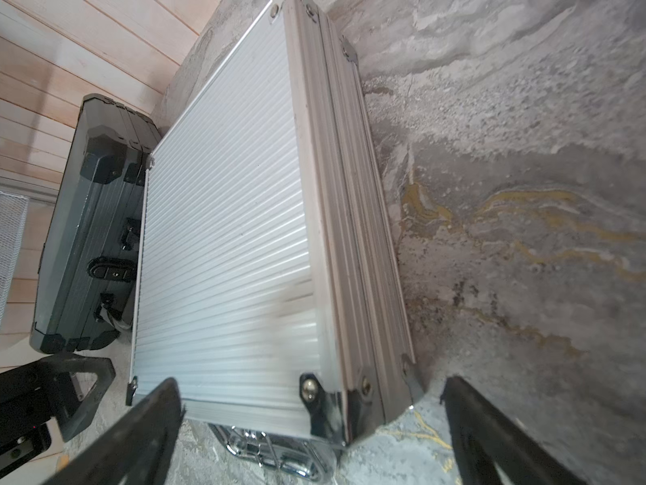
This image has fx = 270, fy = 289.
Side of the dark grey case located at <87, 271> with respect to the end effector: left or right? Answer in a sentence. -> To line up with the dark grey case located at <87, 271>, the gripper must shift left.
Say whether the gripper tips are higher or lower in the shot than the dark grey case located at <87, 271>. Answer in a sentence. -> In the shot, the gripper tips appear lower than the dark grey case located at <87, 271>.
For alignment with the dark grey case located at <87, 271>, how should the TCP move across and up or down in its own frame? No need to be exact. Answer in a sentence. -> In the end effector's frame, pointing the fingers straight at the dark grey case located at <87, 271> calls for a shift of 30 centimeters to the left and 11 centimeters down.
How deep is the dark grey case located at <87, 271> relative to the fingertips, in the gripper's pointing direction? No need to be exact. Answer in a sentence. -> Along the gripper's pointing direction, the dark grey case located at <87, 271> lies ahead of the fingertips by 24 centimeters.
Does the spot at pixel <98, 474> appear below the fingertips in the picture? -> Yes.
